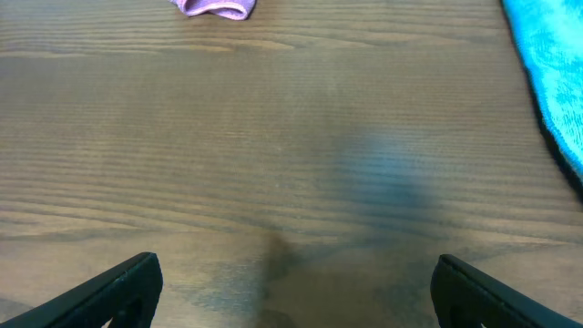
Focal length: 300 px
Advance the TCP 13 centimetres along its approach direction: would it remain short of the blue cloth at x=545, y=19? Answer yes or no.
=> Yes
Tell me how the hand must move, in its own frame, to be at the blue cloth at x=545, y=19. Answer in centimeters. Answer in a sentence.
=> It's 22.2 centimetres right, 7.3 centimetres up and 21.9 centimetres forward in the gripper's frame.
